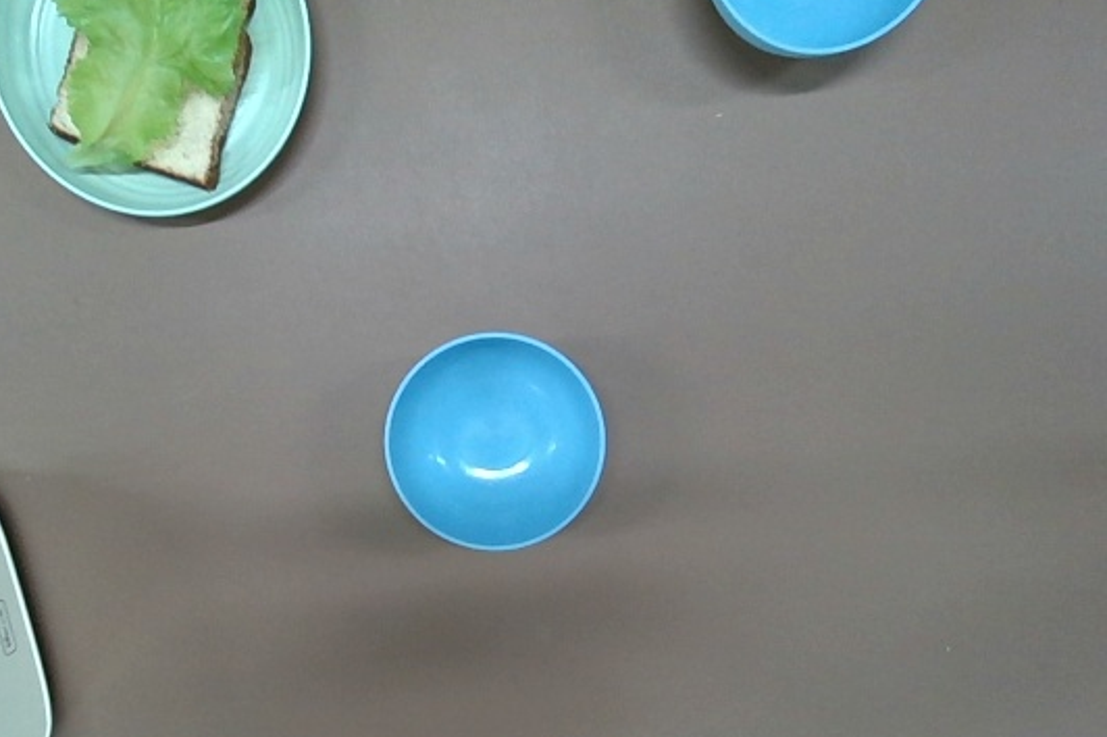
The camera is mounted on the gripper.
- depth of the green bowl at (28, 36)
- It's 49.7 cm away.
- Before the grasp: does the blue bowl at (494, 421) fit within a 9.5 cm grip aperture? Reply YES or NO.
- NO
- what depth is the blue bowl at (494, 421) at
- I'd say 52.7 cm.
